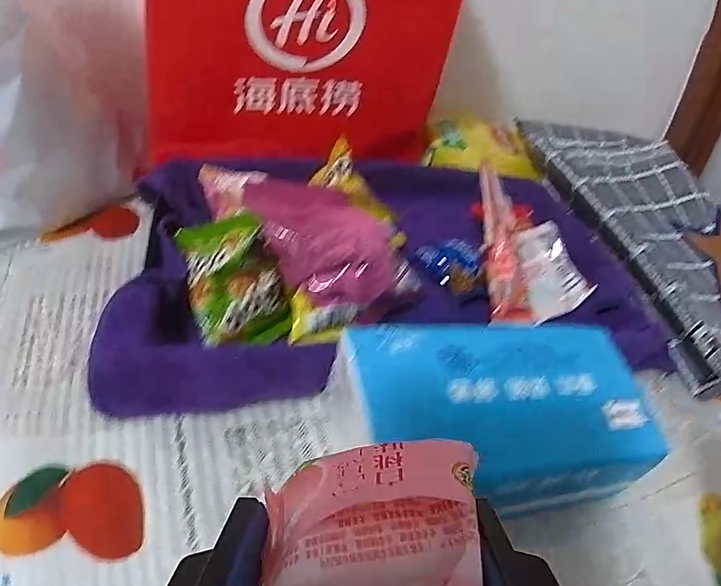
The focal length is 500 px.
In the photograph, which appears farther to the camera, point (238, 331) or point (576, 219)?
point (576, 219)

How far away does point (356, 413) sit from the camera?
0.200 metres

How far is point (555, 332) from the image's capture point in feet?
0.812

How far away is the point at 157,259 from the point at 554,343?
22.6 centimetres

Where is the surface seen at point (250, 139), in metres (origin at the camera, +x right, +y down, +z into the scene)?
(-0.086, -0.124, 0.380)

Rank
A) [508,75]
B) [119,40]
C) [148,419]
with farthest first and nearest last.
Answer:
[508,75]
[119,40]
[148,419]

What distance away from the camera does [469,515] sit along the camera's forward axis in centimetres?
9.4

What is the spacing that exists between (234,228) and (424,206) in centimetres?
20.4

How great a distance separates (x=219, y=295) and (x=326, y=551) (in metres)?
0.192

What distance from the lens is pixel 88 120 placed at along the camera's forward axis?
0.317m

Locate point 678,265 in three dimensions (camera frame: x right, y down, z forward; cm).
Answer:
(30.5, -3.9, 41.8)

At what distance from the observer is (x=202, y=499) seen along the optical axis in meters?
0.209

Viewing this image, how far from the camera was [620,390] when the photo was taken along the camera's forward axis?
22.5cm

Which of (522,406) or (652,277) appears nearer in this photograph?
(522,406)

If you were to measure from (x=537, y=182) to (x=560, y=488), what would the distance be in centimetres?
32.0

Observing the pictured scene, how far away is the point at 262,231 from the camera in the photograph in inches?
10.26

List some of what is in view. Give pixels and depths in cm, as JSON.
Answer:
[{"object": "fruit-print tablecloth", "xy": [59, 387], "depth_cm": 23.9}, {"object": "blue tissue pack", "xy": [501, 404], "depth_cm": 20.4}, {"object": "magenta bag", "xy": [331, 241], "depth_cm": 26.1}, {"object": "green packet", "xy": [232, 281], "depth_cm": 26.6}, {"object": "purple cloth tray", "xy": [207, 372], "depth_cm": 23.1}, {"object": "pink snack packet", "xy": [371, 543], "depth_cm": 8.9}]

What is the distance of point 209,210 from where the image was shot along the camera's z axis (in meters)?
0.351
